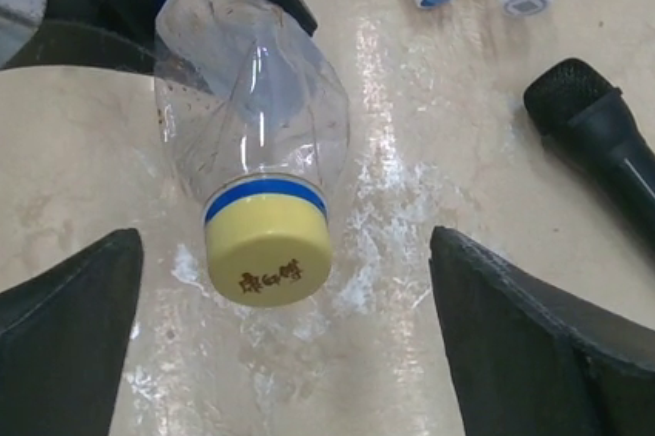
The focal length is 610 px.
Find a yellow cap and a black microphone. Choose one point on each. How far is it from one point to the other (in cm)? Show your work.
Yellow cap: pixel (268, 245), depth ~ 13.8 cm
Black microphone: pixel (580, 114), depth ~ 32.4 cm
Difference across the image ~ 16.7 cm
Depth difference = 32.4 - 13.8 = 18.6 cm
Distance = sqrt(difference across the image**2 + depth difference**2) = sqrt(16.7**2 + 18.6**2) = 25.0 cm
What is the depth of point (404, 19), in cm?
39.3
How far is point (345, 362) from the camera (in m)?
0.342
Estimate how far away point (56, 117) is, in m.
0.390
